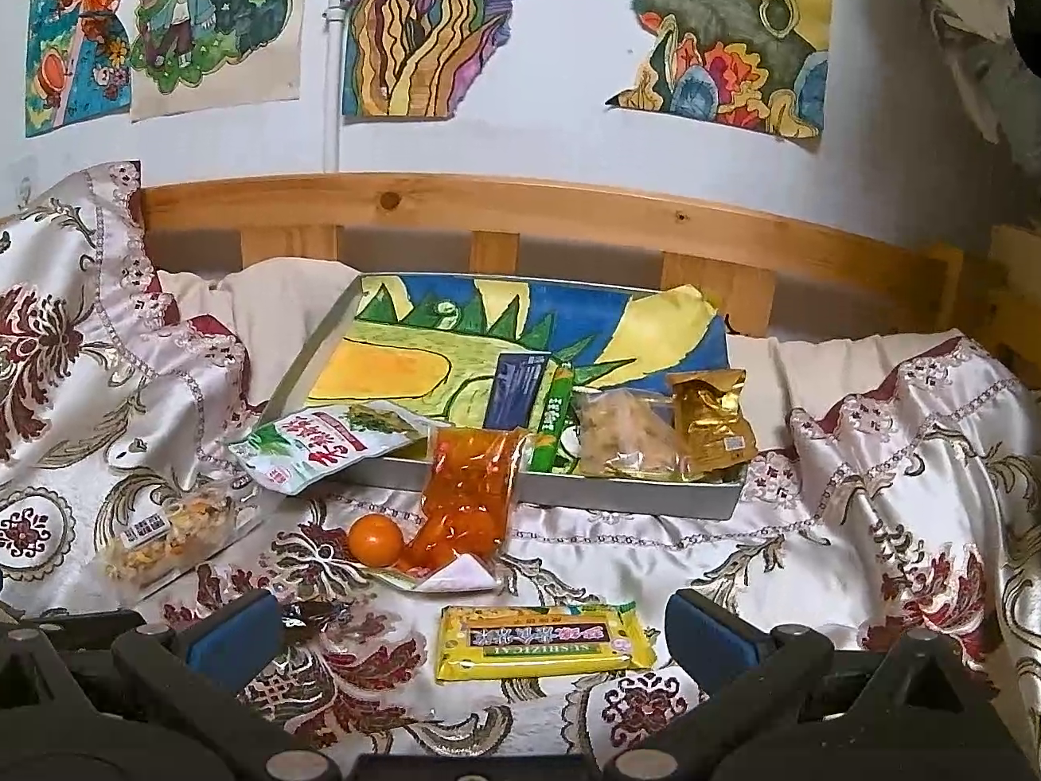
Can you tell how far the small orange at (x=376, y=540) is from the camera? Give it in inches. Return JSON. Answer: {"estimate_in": 13.7}
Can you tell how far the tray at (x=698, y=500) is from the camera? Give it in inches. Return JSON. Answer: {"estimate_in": 14.5}
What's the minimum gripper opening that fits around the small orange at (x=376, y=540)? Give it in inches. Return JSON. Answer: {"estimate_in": 1.3}
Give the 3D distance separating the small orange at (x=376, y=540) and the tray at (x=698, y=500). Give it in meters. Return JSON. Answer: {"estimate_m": 0.206}
